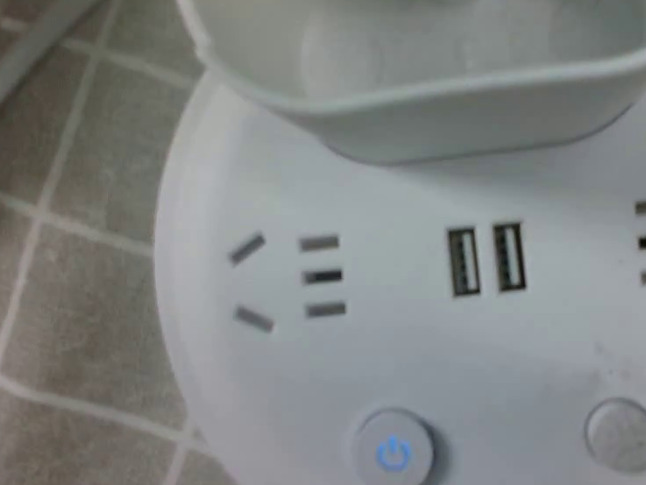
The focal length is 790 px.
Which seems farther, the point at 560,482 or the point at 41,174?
the point at 41,174

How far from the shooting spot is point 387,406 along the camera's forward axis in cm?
14.8

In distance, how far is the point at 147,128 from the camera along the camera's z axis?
0.186 m

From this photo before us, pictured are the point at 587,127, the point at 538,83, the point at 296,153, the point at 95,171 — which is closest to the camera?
the point at 538,83

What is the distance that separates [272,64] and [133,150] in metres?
0.058

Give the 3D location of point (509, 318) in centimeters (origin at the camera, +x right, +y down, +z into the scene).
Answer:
(3.4, 1.4, 14.3)

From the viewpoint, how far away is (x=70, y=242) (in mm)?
190

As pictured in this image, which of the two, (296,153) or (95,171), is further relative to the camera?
(95,171)

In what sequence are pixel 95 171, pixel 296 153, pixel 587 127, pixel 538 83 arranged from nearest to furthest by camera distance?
1. pixel 538 83
2. pixel 587 127
3. pixel 296 153
4. pixel 95 171

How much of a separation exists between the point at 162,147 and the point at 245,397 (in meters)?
0.063

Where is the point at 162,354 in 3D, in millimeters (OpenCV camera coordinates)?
(-36, 26, 186)

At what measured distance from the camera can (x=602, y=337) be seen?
0.140 metres

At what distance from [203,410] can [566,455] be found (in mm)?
70

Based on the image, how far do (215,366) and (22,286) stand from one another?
0.062 m

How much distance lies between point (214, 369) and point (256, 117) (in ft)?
0.160

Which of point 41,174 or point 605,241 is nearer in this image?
point 605,241

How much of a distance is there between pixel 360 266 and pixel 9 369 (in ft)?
0.307

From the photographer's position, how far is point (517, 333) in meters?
0.143

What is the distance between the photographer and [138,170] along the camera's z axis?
18.7 centimetres

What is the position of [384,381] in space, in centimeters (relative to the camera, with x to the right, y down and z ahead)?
(1.1, 2.6, 14.8)

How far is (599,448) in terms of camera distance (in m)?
0.139

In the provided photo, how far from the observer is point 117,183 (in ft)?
0.616

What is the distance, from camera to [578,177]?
5.52 inches
